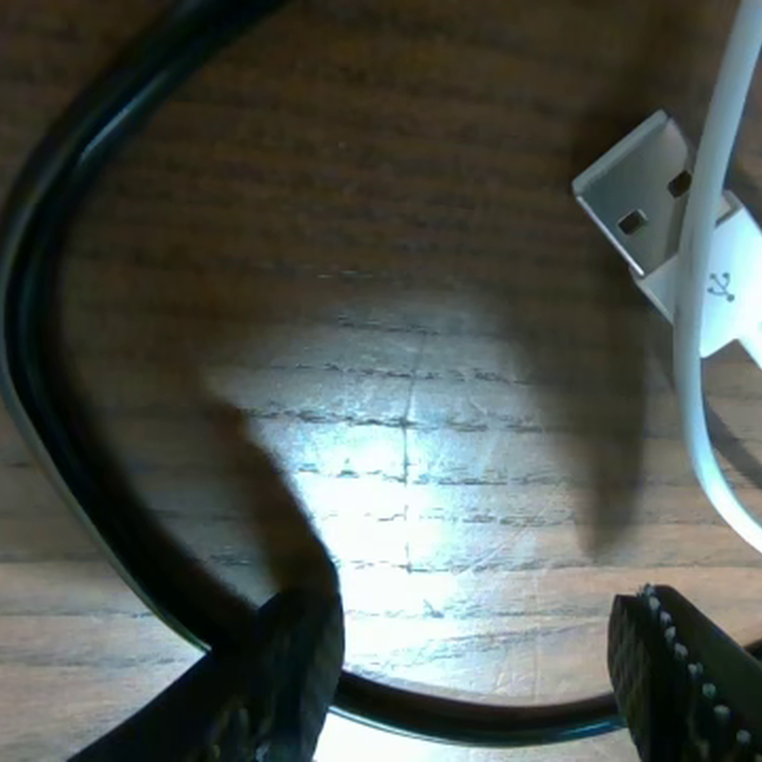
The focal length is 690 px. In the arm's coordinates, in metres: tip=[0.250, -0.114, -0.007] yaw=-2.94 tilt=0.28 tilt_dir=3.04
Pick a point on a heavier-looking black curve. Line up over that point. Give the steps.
Heavier-looking black curve: pixel (193, 30)
Going straight down, the gripper lands at: (459, 588)
Error right in the picture ≈ -0.024 m
Error up in the picture ≈ 0.073 m
Picture right, in the arm's axes = (cos(yaw), sin(yaw)) = (cos(-2.94), sin(-2.94)) = (-0.980, -0.200)
Picture up, in the arm's axes = (-sin(yaw), cos(yaw)) = (0.200, -0.980)
Move = error right * picture right + error up * picture up = -0.024 * (-0.980, -0.200) + 0.073 * (0.200, -0.980) = (0.038, -0.067) m
New position = tip + move = (0.250, -0.114) + (0.038, -0.067) = (0.288, -0.181) m
Distance to move = sqrt(0.038^2 + (-0.067)^2) = 0.077 m
Lined up before the move (within 0.02 m)? 0.077 >= 0.02, so no
